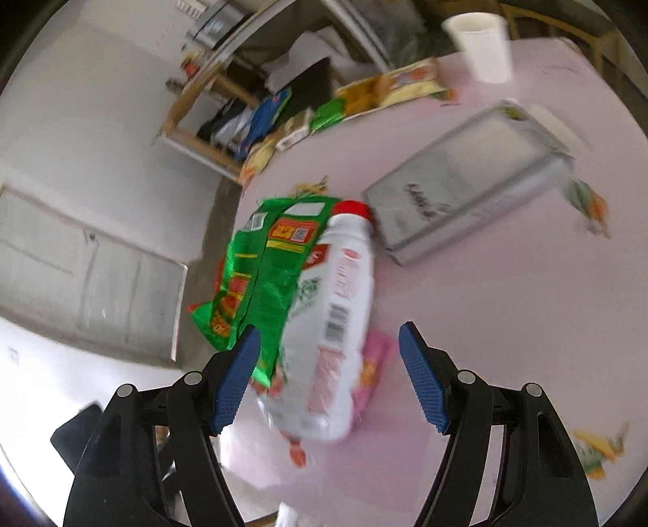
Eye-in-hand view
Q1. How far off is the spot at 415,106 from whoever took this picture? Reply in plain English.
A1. The distance from the camera to the spot at 415,106 comes out to 249mm.

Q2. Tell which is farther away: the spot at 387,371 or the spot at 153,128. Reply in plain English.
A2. Checking the spot at 387,371 against the spot at 153,128, the farther from the camera turns out to be the spot at 153,128.

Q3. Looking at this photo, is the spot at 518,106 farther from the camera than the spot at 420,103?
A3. No.

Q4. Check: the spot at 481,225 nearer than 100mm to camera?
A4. No.

